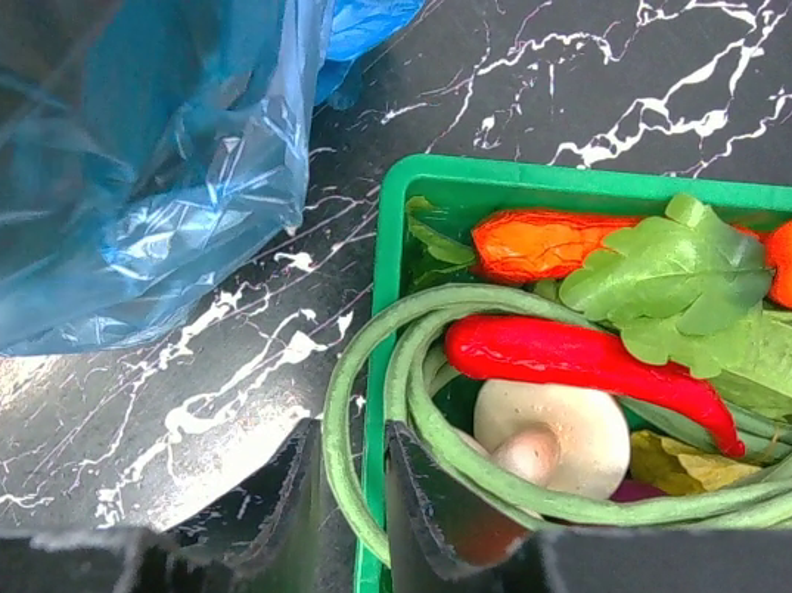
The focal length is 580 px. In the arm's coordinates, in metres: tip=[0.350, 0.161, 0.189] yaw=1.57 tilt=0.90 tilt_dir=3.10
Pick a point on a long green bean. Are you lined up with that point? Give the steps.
Long green bean: at (344, 444)
Spot straight below the gripper: (344, 413)
Gap right in the picture ~ -0.001 m
Gap up in the picture ~ -0.013 m
Picture right, in the arm's axes = (cos(yaw), sin(yaw)) = (cos(1.57), sin(1.57)) = (0.001, 1.000)
Picture up, in the arm's axes = (-sin(yaw), cos(yaw)) = (-1.000, 0.001)
Move = gap right * picture right + gap up * picture up = -0.001 * (0.001, 1.000) + (-0.013) * (-1.000, 0.001) = (0.013, -0.001) m
Goal = tip + move = (0.350, 0.161) + (0.013, -0.001) = (0.363, 0.160) m
Length of the move = sqrt(0.013**2 + (-0.001)**2) = 0.013 m
Lined up (within 0.02 m)? 0.013 < 0.02, so yes
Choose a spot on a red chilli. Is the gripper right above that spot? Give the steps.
Red chilli: at (562, 362)
Spot straight below the gripper: (344, 413)
Gap right in the picture ~ 0.099 m
Gap up in the picture ~ 0.021 m
Picture right, in the arm's axes = (cos(yaw), sin(yaw)) = (cos(1.57), sin(1.57)) = (0.001, 1.000)
Picture up, in the arm's axes = (-sin(yaw), cos(yaw)) = (-1.000, 0.001)
Move = gap right * picture right + gap up * picture up = 0.099 * (0.001, 1.000) + 0.021 * (-1.000, 0.001) = (-0.021, 0.099) m
Goal = tip + move = (0.350, 0.161) + (-0.021, 0.099) = (0.329, 0.260) m
Length of the move = sqrt((-0.021)**2 + 0.099**2) = 0.101 m
Lined up (within 0.02 m)? 0.101 >= 0.02, so no
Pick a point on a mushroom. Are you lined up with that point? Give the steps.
Mushroom: at (555, 434)
Spot straight below the gripper: (344, 413)
Gap right in the picture ~ 0.103 m
Gap up in the picture ~ -0.014 m
Picture right, in the arm's axes = (cos(yaw), sin(yaw)) = (cos(1.57), sin(1.57)) = (0.001, 1.000)
Picture up, in the arm's axes = (-sin(yaw), cos(yaw)) = (-1.000, 0.001)
Move = gap right * picture right + gap up * picture up = 0.103 * (0.001, 1.000) + (-0.014) * (-1.000, 0.001) = (0.014, 0.103) m
Goal = tip + move = (0.350, 0.161) + (0.014, 0.103) = (0.364, 0.264) m
Length of the move = sqrt(0.014**2 + 0.103**2) = 0.104 m
Lined up (within 0.02 m)? 0.104 >= 0.02, so no
